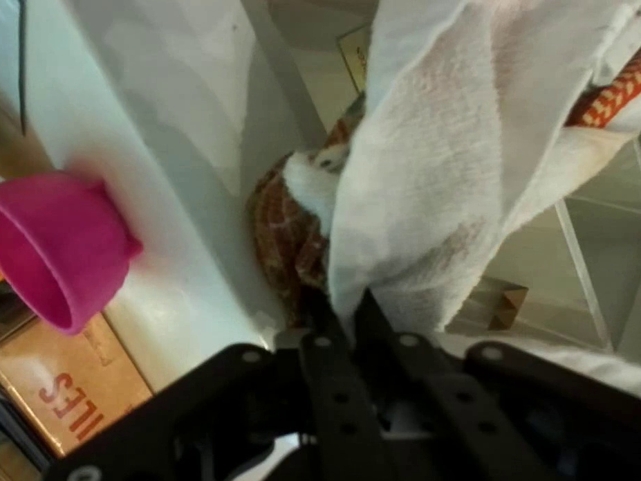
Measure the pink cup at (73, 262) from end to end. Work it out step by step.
Actual span: about 5.2 cm
Edge pixels: (22, 177), (102, 309)
Span in the image = sqrt((102 - 22)^2 + (309 - 177)^2) = 154 px
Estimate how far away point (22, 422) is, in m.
0.241
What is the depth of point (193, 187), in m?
0.152
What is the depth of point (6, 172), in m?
0.230
